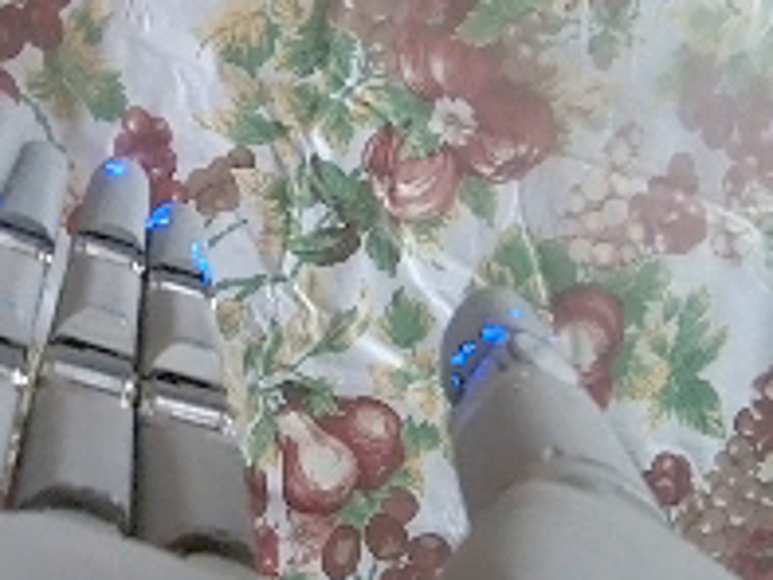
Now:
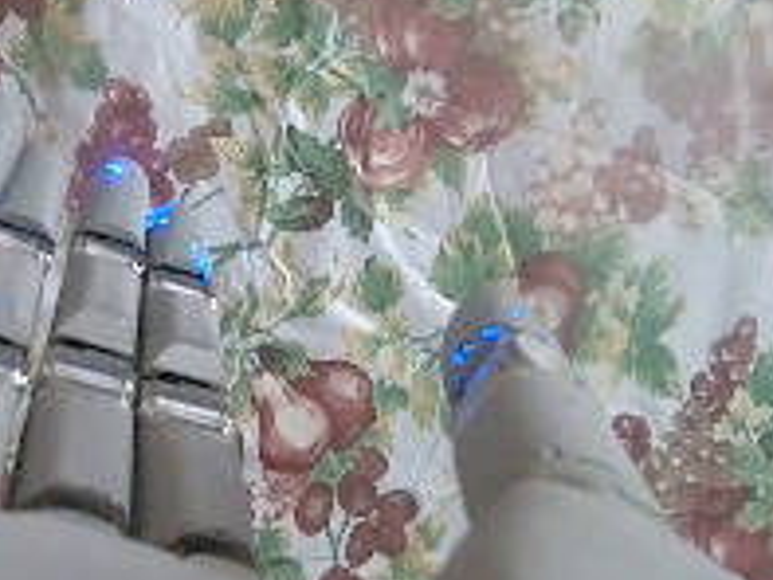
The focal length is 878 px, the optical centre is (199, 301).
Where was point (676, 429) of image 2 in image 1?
[720, 468]
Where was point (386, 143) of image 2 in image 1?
[413, 172]
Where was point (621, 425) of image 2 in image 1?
[662, 464]
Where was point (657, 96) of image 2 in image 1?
[693, 122]
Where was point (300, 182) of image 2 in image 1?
[324, 213]
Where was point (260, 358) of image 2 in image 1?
[285, 396]
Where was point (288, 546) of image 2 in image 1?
out of view
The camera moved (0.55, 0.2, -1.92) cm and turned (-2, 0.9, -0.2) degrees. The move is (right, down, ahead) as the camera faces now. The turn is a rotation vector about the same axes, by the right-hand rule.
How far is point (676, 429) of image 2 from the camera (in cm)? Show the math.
Match in image 1: (720, 468)
Lens distortion: small, but non-square pixels can throw off triangulation
Estimated depth ≈ 63.3 cm
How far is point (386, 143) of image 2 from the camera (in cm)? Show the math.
Match in image 1: (413, 172)
Lens distortion: small, but non-square pixels can throw off triangulation
Estimated depth ≈ 58.6 cm
